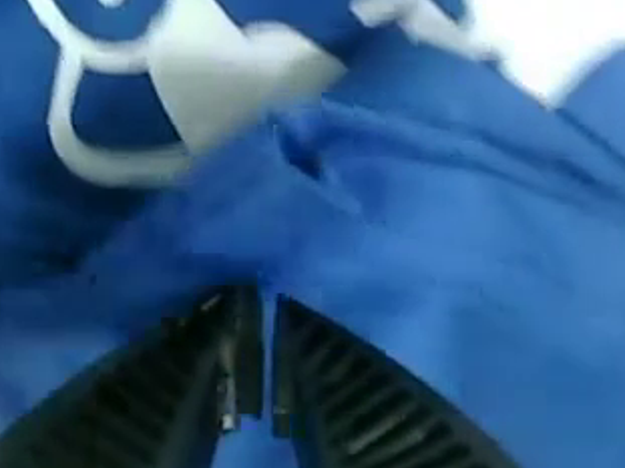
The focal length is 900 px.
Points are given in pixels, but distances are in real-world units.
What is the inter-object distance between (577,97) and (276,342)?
0.063 meters

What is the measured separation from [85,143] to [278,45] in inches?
1.33

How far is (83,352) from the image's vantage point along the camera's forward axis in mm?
141

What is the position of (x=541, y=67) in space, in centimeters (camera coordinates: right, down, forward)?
(3.6, -2.7, 14.3)

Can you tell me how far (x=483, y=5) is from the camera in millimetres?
140

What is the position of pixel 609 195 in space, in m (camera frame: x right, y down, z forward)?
(0.047, -0.006, 0.145)

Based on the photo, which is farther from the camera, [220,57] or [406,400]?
[220,57]

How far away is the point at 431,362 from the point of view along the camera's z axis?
146 mm

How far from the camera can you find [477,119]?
137 millimetres

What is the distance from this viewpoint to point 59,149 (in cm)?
14.0

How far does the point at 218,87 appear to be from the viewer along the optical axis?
0.141 metres

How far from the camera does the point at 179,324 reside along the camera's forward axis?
0.125 metres

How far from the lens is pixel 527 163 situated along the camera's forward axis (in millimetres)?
141

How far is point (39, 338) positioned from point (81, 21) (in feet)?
0.161

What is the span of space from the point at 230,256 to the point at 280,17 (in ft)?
0.124

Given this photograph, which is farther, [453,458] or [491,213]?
[491,213]

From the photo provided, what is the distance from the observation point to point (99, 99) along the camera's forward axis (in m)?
0.140

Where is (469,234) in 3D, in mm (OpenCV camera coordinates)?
(24, 0, 139)

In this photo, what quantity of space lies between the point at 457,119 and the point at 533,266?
0.027 metres

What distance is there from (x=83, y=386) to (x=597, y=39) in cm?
9.5

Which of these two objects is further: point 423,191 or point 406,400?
point 423,191
